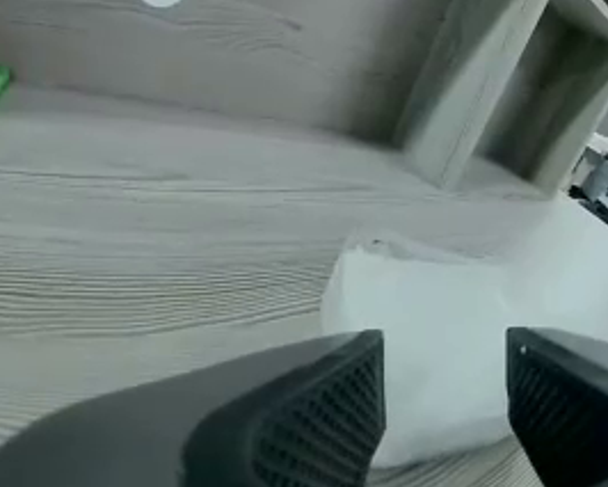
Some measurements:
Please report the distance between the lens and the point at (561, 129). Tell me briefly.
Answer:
I'd say 0.414 metres.
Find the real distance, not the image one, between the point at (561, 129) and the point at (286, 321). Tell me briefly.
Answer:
~0.508 metres
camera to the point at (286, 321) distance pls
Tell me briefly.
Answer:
The point at (286, 321) sits about 0.191 metres away.
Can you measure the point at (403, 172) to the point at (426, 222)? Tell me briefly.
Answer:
Approximately 0.091 metres.
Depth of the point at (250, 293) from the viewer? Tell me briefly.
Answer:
0.198 metres from the camera.
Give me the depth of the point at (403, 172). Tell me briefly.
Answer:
I'd say 0.364 metres.
